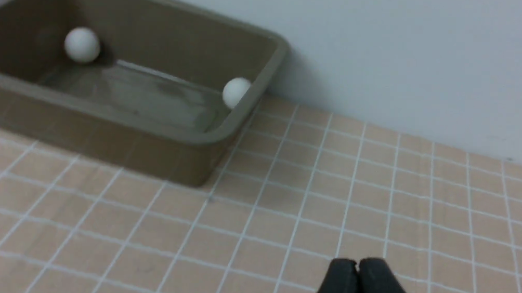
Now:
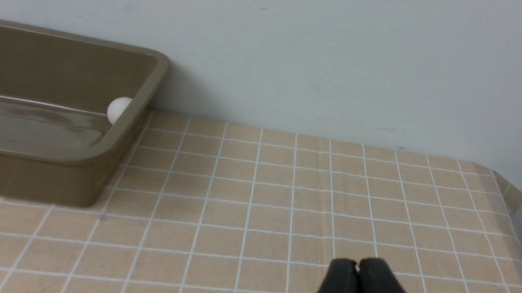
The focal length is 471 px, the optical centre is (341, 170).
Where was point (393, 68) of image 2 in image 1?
[516, 75]
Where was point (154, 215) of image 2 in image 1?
[257, 203]
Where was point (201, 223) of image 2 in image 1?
[301, 217]
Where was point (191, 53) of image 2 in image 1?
[306, 40]
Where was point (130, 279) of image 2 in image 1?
[230, 267]
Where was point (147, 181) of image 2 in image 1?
[252, 166]
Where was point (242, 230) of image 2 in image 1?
[339, 230]
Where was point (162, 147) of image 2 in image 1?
[268, 133]
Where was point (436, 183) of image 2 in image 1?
out of view
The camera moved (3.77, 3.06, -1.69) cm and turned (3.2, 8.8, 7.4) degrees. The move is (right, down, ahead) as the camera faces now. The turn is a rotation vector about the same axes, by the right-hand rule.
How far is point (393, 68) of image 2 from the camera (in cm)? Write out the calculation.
Same point in image 1: (516, 75)
Lens distortion: small
Without the rotation = (516, 75) rotated by (-3.2, -8.8, -7.4) degrees = (425, 89)
Parallax in x = 425 − 393 = 32 px
Pixels from centre = 425 − 341 = 84 px
Depth = (focal length × move right − pixels from centre × move ahead) / parallax = (471 × 3.77 − 84 × (-1.69)) / 32 = (1775.67 − (-141.96)) / 32 = 1917.63 / 32 = 59.9 cm
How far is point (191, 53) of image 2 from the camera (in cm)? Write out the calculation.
Same point in image 1: (306, 40)
Lens distortion: small
Without the rotation = (306, 40) rotated by (-3.2, -8.8, -7.4) degrees = (218, 75)
Parallax in x = 218 − 191 = 27 px
Pixels from centre = 218 − 341 = -123 px
Depth = (focal length × move right − pixels from centre × move ahead) / parallax = (471 × 3.77 − (-123) × (-1.69)) / 27 = (1775.67 − 207.87) / 27 = 1567.8 / 27 = 58.1 cm
